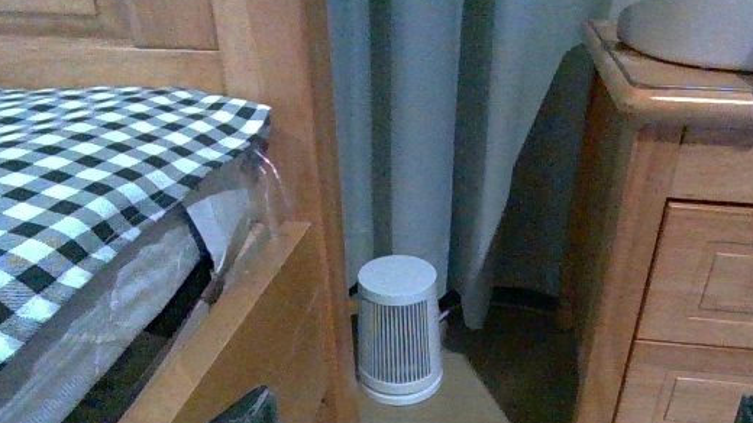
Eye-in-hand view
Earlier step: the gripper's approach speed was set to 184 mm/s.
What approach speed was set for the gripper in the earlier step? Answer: 184 mm/s
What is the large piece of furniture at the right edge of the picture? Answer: It is a wooden cabinet with drawers.
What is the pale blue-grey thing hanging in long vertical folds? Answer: It is a curtain.
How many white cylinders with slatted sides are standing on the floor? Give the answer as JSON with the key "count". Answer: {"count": 1}
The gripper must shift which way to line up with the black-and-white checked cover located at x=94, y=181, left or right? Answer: left
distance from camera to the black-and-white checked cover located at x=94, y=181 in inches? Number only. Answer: 10.3
